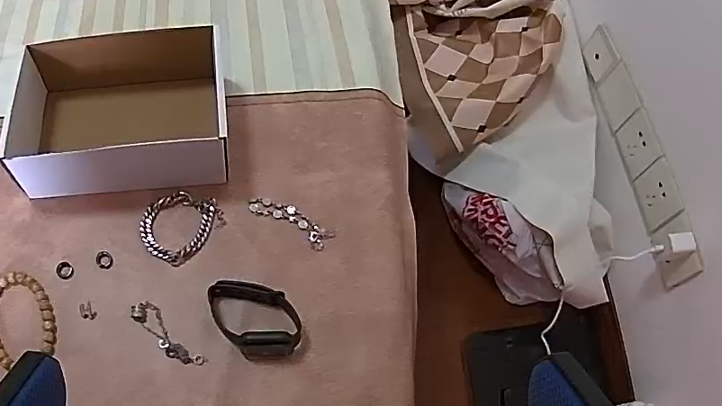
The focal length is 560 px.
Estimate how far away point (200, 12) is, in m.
0.564
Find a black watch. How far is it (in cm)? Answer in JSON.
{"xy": [257, 343], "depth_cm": 38.8}
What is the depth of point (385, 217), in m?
0.471
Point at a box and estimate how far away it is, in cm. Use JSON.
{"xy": [108, 112], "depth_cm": 49.5}
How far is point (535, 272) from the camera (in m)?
0.807
